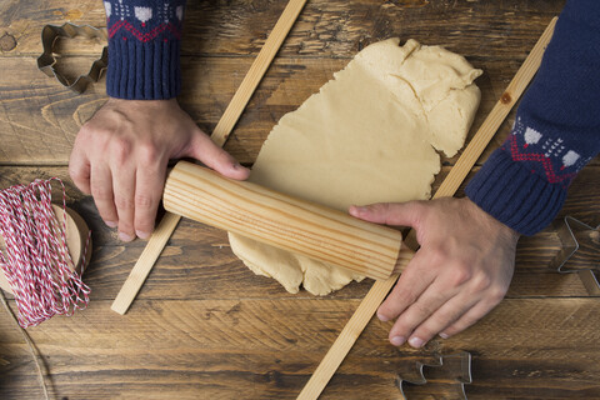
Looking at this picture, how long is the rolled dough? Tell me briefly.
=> Best guess, 27.7 cm.
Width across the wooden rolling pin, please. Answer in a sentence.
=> It's about 4.5 cm across.
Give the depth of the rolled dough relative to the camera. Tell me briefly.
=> 60.1 cm.
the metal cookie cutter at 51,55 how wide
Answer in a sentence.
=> My estimate is 6.1 cm.
